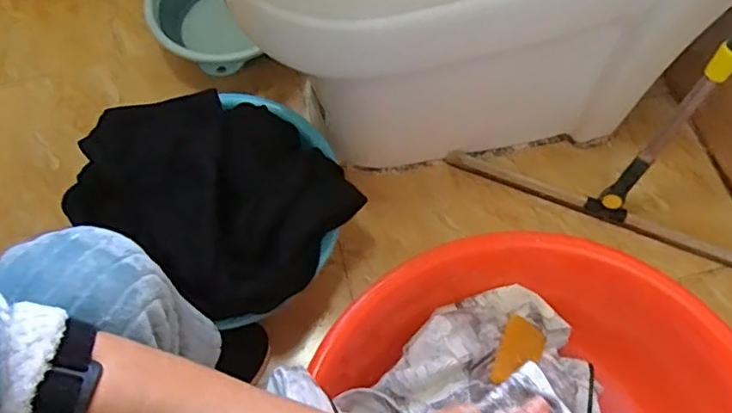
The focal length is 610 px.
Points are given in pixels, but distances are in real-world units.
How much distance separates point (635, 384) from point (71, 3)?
1.13 meters

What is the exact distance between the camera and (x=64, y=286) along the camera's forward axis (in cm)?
36.9

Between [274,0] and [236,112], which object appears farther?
[236,112]

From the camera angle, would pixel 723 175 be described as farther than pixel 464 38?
Yes

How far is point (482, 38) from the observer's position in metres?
0.68

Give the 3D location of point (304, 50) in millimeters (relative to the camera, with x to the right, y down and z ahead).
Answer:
(-69, -175, 683)

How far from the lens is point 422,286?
0.74 m

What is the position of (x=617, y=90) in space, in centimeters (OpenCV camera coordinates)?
(36.0, -16.5, 86.9)

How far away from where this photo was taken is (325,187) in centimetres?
79.4

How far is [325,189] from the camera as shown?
2.602 ft

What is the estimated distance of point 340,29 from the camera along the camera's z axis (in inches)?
24.24

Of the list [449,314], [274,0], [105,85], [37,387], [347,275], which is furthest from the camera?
[105,85]

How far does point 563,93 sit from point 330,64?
1.186 ft

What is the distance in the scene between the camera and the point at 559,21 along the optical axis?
69.3 cm

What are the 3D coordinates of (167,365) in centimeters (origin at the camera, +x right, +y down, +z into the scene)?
(-11.1, 8.8, 33.8)

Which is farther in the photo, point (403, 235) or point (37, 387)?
point (403, 235)

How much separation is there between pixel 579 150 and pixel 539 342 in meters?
0.34

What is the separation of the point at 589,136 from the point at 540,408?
0.68 metres

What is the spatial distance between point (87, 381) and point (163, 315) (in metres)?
0.12

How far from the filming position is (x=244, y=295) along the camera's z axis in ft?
2.35

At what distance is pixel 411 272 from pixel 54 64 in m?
0.78

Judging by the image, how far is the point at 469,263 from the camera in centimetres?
73.3

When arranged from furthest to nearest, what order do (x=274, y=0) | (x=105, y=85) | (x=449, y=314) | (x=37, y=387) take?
1. (x=105, y=85)
2. (x=449, y=314)
3. (x=274, y=0)
4. (x=37, y=387)
